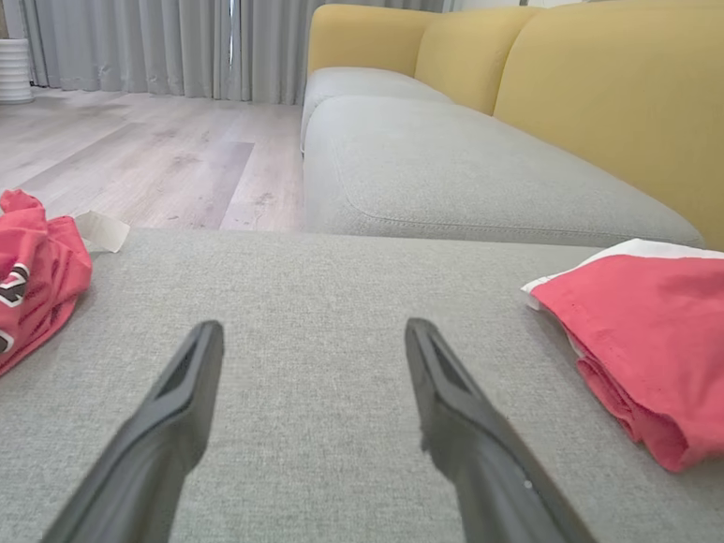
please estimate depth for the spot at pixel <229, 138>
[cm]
235.0 centimetres
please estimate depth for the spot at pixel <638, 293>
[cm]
27.0 centimetres
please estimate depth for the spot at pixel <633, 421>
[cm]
22.6 centimetres
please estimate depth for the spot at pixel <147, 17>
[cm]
314.9 centimetres
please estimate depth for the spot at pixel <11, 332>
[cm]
20.1 centimetres
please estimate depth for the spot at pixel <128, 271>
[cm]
31.5 centimetres
